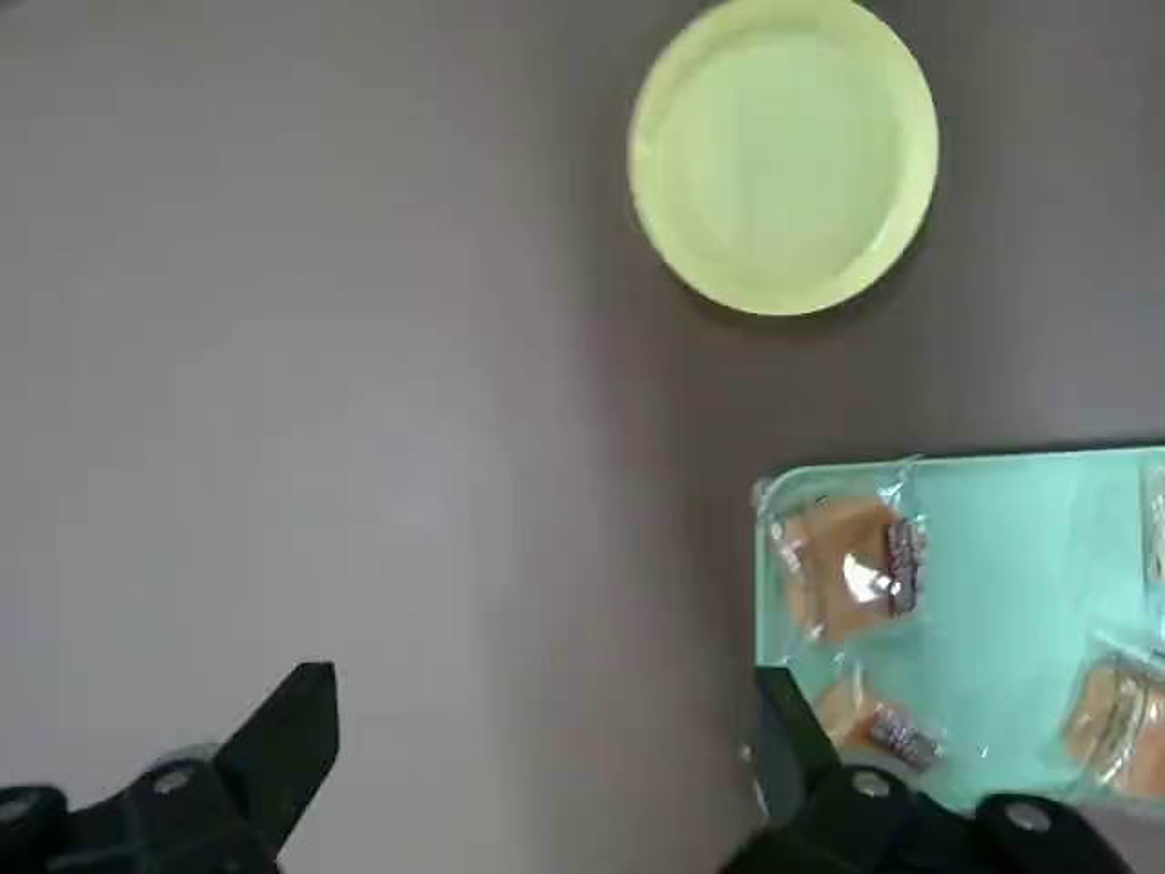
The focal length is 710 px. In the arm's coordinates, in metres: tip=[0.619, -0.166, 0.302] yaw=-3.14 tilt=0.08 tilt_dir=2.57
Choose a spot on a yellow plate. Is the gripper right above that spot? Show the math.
Yellow plate: pixel (783, 150)
Spot straight below the gripper: (550, 445)
Gap right in the picture ≈ 0.145 m
Gap up in the picture ≈ 0.183 m
Picture right, in the arm's axes = (cos(yaw), sin(yaw)) = (cos(-3.14), sin(-3.14)) = (-1.000, -0.002)
Picture up, in the arm's axes = (-sin(yaw), cos(yaw)) = (0.002, -1.000)
Move = gap right × picture right + gap up × picture up = 0.145 × (-1.000, -0.002) + 0.183 × (0.002, -1.000) = (-0.145, -0.183) m
Target = tip + move = (0.619, -0.166) + (-0.145, -0.183) = (0.474, -0.349) m
Distance to move = √((-0.145)² + (-0.183)²) = 0.233 m
Lined up (within 0.02 m)? 0.233 ≥ 0.02, so no
